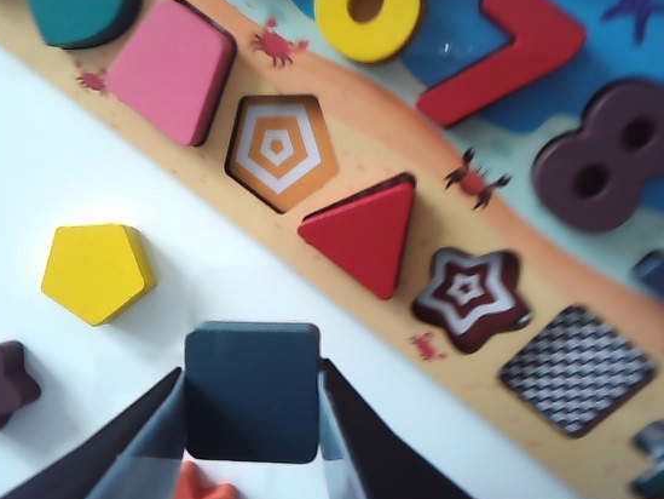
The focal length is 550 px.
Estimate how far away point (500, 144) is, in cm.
15.6
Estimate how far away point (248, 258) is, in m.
0.19
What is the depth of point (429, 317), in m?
0.18
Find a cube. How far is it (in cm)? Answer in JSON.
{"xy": [254, 393], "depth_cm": 11.1}
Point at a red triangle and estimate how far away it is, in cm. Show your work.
Location: (365, 231)
Endpoints: (340, 267), (410, 174)
Size in pixels = √((410 − 340)² + (267 − 174)²) = 116 px
Physical size ≈ 3.5 cm
Depth = focal length × physical size / size in pixels = 550 × 3.5 / 116 = 16.6 cm
